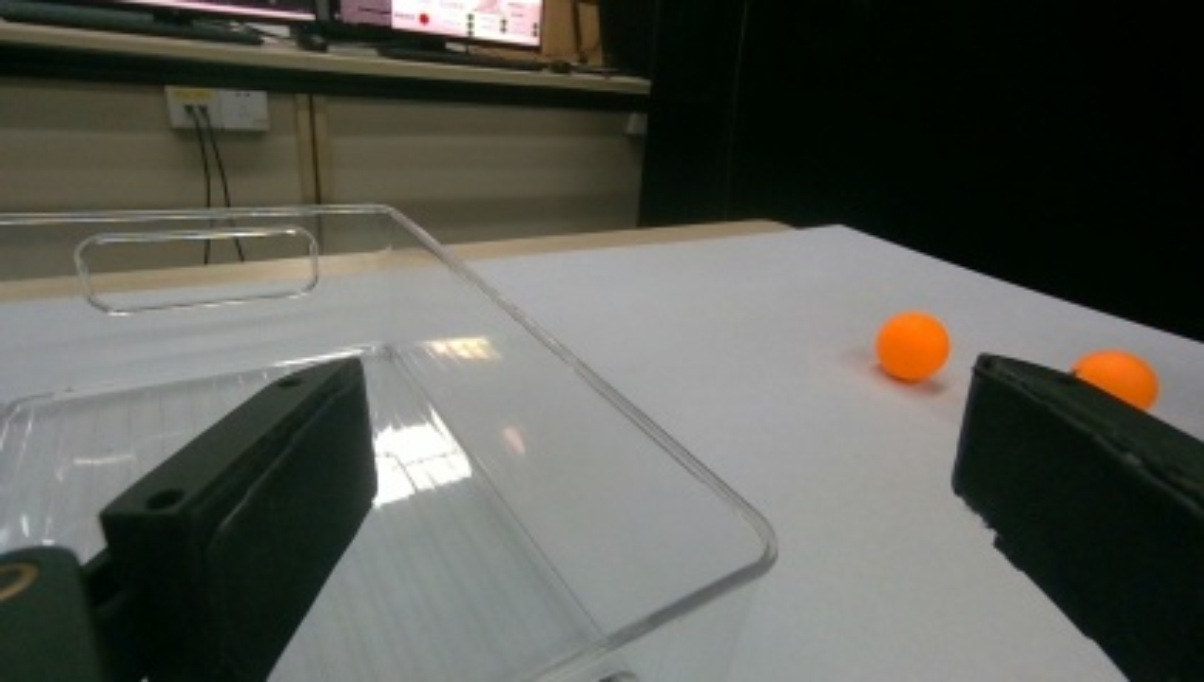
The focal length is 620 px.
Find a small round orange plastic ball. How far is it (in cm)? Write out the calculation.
Location: (912, 336)
Endpoints: (882, 360), (943, 329)
Size in pixels = sqrt((943 - 882)^2 + (360 - 329)^2) = 68 px
Actual size ≈ 3.7 cm
Depth = focal length * actual size / size in pixels = 620 * 3.7 / 68 = 33.7 cm
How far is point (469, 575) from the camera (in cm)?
19.9
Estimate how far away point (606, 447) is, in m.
0.16
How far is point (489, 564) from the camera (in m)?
0.20
